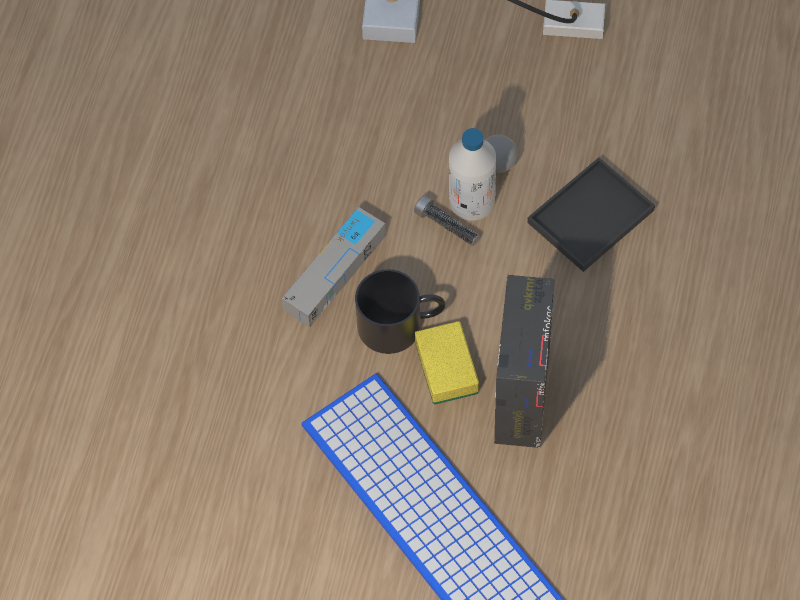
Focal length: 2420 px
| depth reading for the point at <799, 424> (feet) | 11.1 |
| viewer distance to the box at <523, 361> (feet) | 10.5 |
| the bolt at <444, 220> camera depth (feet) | 11.6 |
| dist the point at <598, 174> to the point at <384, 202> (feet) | 1.0 |
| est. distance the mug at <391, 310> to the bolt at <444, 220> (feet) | 0.5 |
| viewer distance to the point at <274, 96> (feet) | 12.0 |
